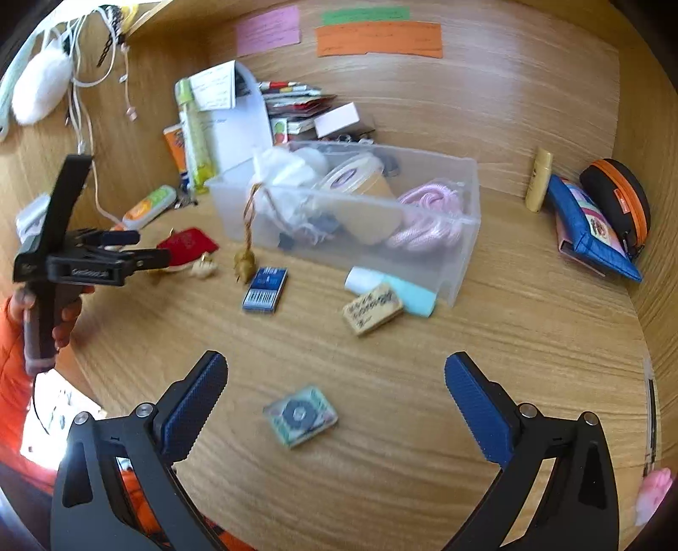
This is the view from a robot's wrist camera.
In a mirror-image copy of the picture, is the gold charm farther left than the tan tag near (372, 309)?
(A) yes
(B) no
Answer: B
If y coordinates were measured upward from the bottom edge of the photo, which of the tan tag near (372, 309) or the small square packet near (302, 416) would have the smaller y?
(A) the tan tag
(B) the small square packet
Answer: B
In standard image pixel coordinates, would the check x(the tan tag near (372, 309)) < x(the blue packet near (265, 290)) pass?
(A) yes
(B) no
Answer: B
If the two were slid sideways, each keeping its distance from the camera, until they overlapped in the picture, which of the blue packet near (265, 290) or the small square packet near (302, 416) would be partly hidden?
(A) the blue packet
(B) the small square packet
Answer: A
